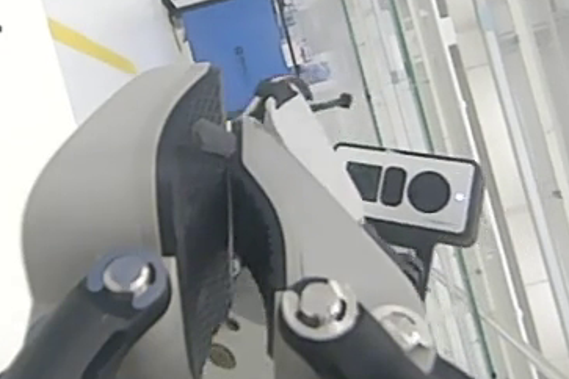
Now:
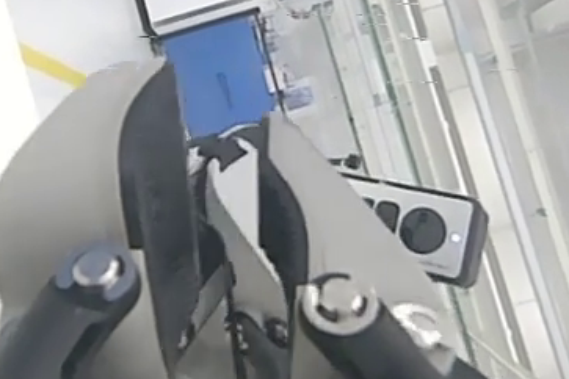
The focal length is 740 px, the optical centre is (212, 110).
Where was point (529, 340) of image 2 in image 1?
[539, 321]
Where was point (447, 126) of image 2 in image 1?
[464, 104]
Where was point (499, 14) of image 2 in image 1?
out of view
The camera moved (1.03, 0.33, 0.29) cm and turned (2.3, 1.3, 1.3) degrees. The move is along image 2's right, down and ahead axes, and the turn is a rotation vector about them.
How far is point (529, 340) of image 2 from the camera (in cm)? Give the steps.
Same point in image 1: (539, 321)
Lens distortion: small
Without the rotation = (539, 321) rotated by (-2.3, -1.3, -1.3) degrees = (528, 344)
Shift in y = 344 − 340 = 4 px, too small to triangulate
Estimated depth ≈ 517.1 cm
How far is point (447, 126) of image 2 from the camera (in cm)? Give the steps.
Same point in image 1: (464, 104)
Lens distortion: small
Without the rotation = (464, 104) rotated by (-2.3, -1.3, -1.3) degrees = (446, 128)
Shift in y = 128 − 126 = 2 px, too small to triangulate
Estimated depth ≈ 525.4 cm
